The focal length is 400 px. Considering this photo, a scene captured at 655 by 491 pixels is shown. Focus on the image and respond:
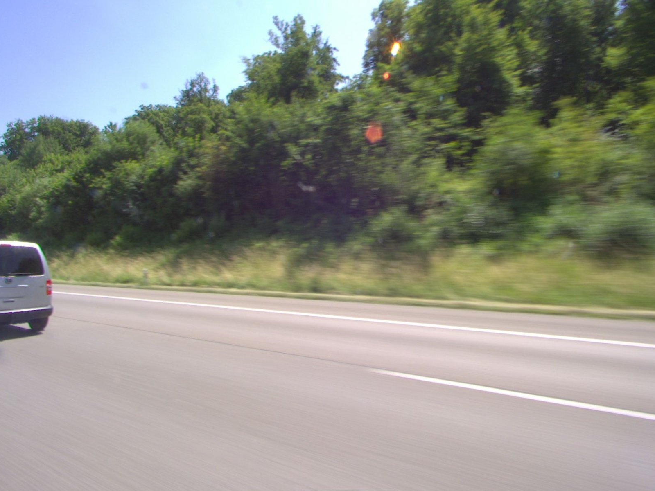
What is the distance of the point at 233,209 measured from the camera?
3204cm

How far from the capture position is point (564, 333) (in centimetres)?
794

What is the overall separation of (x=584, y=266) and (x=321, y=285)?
399 inches

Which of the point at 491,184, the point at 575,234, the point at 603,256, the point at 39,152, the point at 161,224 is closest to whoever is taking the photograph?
the point at 603,256

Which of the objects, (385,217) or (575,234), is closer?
(575,234)

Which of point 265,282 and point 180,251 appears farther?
point 180,251

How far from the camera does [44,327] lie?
282 inches

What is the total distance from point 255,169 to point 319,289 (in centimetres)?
1512

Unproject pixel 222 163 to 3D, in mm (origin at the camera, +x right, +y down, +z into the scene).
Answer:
(-7528, -5674, 29524)

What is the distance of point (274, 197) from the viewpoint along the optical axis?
29.3 meters

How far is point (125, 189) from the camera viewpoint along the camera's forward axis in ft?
124

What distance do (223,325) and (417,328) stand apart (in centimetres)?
430

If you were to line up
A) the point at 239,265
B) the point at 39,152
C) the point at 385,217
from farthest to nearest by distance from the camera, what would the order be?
the point at 39,152
the point at 239,265
the point at 385,217

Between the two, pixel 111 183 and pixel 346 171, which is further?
pixel 111 183

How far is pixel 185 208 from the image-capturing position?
3211 centimetres

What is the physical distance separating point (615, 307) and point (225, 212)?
25.9m

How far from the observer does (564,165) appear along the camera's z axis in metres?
20.1

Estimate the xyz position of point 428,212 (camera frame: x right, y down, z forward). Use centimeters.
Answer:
(564, -179, 2237)

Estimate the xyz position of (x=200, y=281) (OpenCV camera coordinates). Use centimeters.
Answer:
(-699, 194, 2249)

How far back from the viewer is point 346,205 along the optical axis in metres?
25.7

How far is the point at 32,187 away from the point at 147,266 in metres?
31.6

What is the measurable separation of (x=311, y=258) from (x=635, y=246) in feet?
45.3

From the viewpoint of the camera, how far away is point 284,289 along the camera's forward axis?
61.6 feet
